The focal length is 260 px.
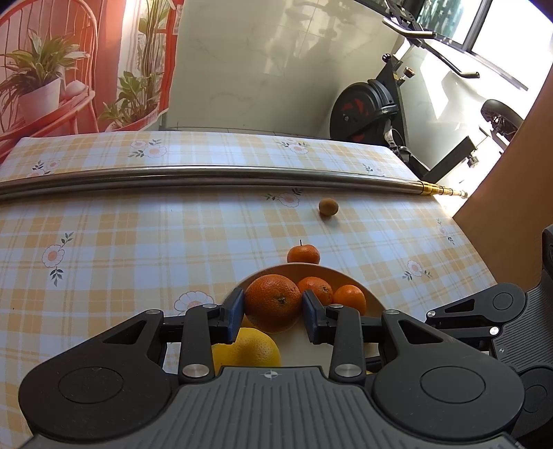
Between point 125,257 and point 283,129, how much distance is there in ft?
4.93

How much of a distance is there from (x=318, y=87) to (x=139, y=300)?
1.56m

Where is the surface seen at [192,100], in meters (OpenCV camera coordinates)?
(-0.429, -0.721, 1.226)

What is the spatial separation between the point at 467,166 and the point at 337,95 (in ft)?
3.30

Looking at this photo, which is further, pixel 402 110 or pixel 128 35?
pixel 402 110

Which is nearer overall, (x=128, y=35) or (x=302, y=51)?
(x=128, y=35)

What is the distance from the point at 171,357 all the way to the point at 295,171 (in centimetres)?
29.8

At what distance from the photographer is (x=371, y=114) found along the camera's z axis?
1.10 m

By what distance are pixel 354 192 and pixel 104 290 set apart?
1.327 ft

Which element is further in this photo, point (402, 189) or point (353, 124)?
point (353, 124)

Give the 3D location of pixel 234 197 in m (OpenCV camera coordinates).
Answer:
(-0.051, -0.048, 0.347)

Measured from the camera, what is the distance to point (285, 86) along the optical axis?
133.2 centimetres

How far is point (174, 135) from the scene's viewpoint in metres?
0.42

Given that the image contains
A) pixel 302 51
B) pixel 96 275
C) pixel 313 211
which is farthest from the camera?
pixel 302 51

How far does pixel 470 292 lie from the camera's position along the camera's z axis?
0.35m

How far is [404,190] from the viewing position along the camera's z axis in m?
0.48

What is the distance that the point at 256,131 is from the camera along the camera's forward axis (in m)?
1.51

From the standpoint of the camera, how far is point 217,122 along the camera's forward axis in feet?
4.55

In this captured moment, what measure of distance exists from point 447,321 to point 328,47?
154.6 cm

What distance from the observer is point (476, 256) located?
429mm

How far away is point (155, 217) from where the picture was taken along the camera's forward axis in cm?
28.8

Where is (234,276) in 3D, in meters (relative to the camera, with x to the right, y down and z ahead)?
(-0.039, 0.045, 0.269)

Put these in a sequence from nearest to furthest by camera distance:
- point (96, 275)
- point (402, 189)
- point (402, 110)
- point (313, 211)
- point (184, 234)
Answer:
point (96, 275) < point (184, 234) < point (313, 211) < point (402, 189) < point (402, 110)
